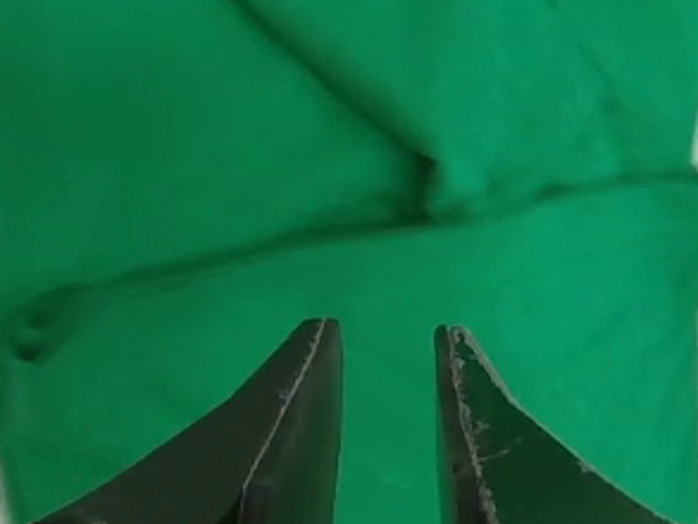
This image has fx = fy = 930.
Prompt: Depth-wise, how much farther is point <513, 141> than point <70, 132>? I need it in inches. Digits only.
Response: 2.0

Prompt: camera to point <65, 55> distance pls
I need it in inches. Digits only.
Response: 7.5

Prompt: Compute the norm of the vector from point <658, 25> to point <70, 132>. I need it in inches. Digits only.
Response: 6.9

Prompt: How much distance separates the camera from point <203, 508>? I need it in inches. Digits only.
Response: 3.2

